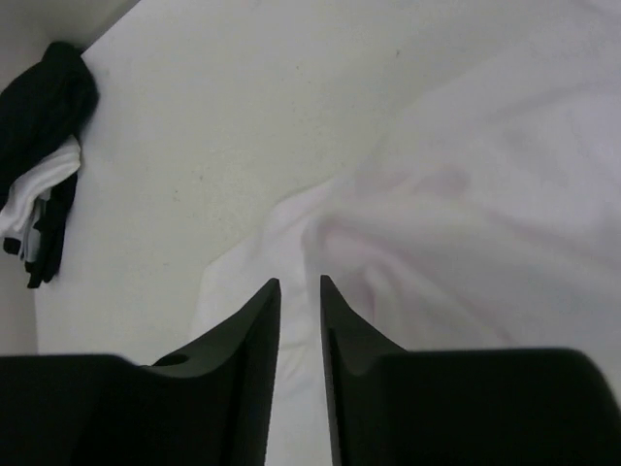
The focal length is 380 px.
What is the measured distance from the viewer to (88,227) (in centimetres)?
47.7

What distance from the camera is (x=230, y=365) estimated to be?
75 mm

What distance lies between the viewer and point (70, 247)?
51.7 cm

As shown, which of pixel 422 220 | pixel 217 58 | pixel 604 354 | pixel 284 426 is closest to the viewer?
pixel 604 354

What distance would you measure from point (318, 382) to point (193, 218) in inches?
7.03

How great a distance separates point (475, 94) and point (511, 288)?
0.098 m

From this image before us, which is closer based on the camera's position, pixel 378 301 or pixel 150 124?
pixel 378 301

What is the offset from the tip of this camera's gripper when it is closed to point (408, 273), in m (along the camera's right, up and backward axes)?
(0.060, -0.002, -0.067)

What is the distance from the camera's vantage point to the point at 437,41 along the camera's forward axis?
203 mm

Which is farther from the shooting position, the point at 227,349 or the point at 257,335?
the point at 257,335

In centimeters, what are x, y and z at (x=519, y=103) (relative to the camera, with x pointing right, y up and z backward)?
(9.9, 6.3, -18.0)

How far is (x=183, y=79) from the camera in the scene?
34.4 centimetres

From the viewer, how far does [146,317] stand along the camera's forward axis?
396 millimetres

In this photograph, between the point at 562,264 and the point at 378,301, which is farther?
the point at 378,301

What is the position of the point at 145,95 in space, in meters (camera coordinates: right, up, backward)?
(-0.170, 0.144, -0.386)

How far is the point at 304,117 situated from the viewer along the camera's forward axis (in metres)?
0.260

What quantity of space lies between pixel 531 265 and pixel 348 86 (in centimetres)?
14.6

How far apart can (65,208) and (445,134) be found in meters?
0.501

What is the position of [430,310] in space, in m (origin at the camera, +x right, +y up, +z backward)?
(0.065, -0.040, -0.209)

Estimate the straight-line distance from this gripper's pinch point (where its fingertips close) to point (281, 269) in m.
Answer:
0.128

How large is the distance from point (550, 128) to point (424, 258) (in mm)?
86

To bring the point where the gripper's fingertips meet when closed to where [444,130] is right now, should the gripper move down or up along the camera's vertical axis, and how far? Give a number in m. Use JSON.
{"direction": "up", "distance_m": 0.075}

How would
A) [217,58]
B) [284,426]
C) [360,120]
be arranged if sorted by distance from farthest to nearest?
[217,58]
[284,426]
[360,120]

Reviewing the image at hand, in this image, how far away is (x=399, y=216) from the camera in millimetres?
219

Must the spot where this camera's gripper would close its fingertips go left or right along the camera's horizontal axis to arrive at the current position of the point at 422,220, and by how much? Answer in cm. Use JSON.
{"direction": "right", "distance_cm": 6.6}

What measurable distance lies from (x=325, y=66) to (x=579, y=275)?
0.614 ft

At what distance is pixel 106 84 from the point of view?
43.8cm
